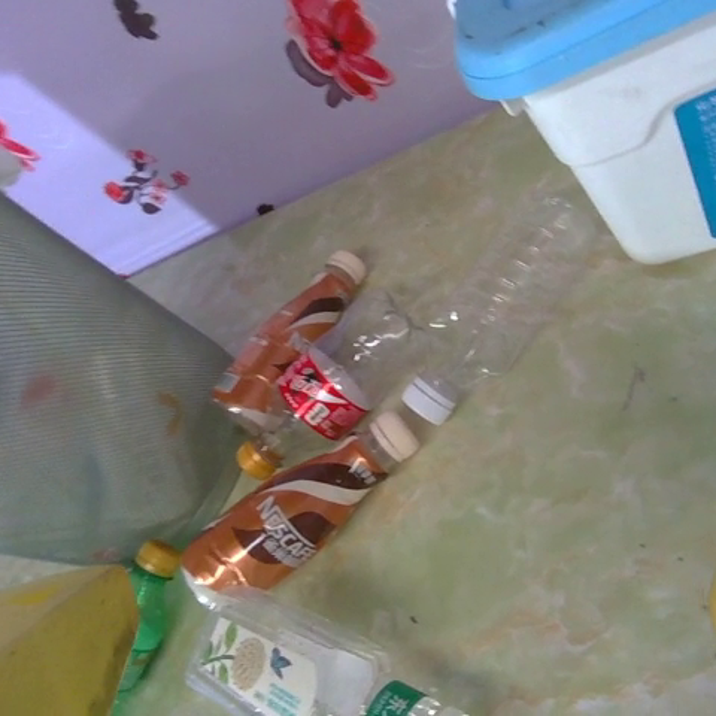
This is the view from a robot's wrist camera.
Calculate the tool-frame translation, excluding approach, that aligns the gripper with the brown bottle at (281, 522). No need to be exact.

It's 0.08 m left and 0.16 m down in the gripper's frame.

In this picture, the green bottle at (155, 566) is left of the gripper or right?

Left for the green bottle at (155, 566).

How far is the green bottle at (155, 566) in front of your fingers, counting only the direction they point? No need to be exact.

0.25 m ahead.

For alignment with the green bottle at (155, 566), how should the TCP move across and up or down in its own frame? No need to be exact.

To line the gripper up with the green bottle at (155, 566) in its own frame, it should move 0.19 m left and 0.24 m down.

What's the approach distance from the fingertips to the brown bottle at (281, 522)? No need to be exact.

Around 0.21 m to go.

